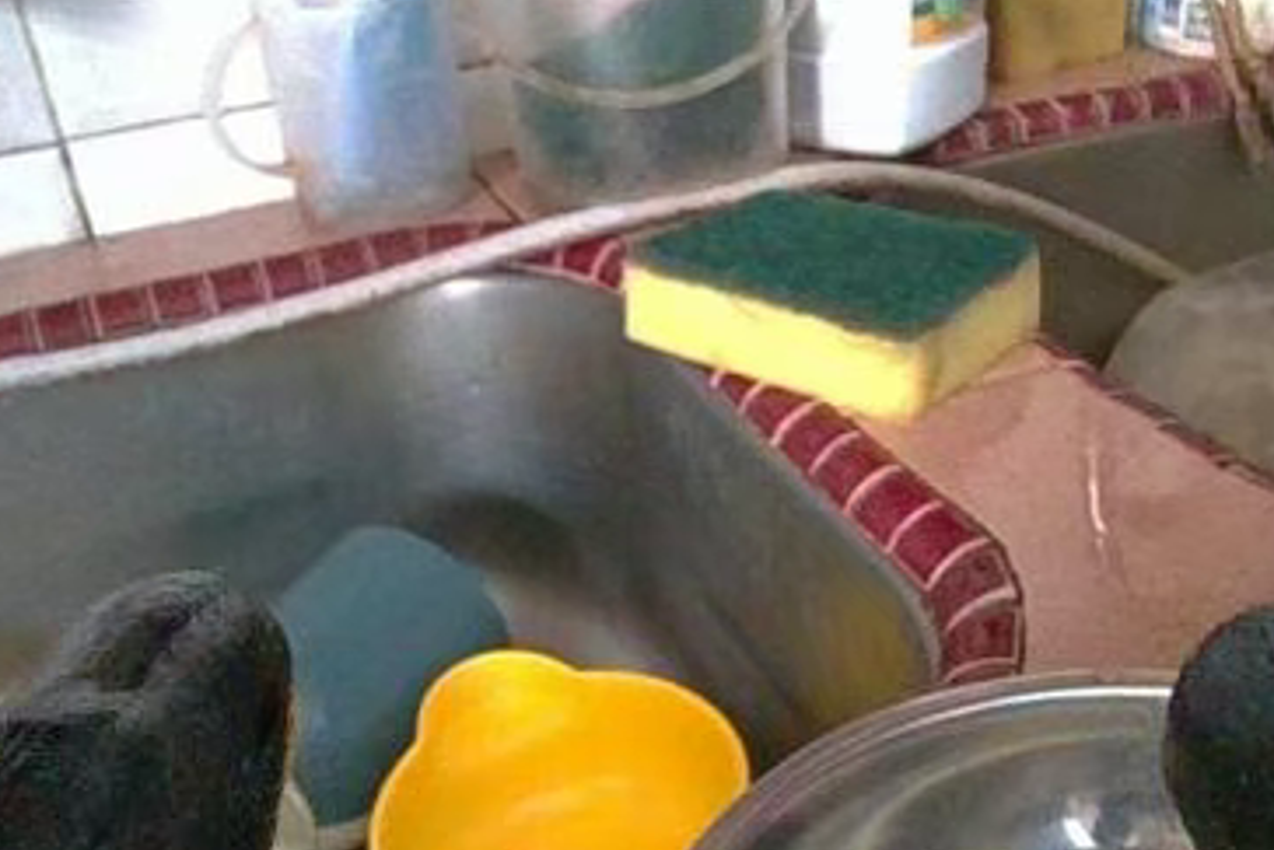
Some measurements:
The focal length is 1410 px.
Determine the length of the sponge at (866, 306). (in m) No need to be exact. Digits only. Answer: 0.11
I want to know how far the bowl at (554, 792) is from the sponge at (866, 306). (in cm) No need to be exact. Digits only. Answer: 18
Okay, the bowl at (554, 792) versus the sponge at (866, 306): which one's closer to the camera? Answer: sponge
